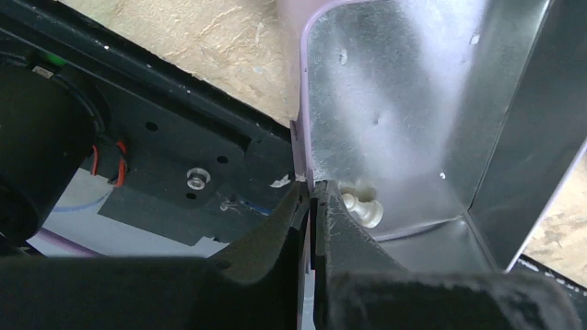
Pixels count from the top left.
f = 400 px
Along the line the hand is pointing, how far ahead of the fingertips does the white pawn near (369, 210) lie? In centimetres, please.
3.5 centimetres

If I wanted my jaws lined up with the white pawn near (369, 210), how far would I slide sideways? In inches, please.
right: 1.0 inches

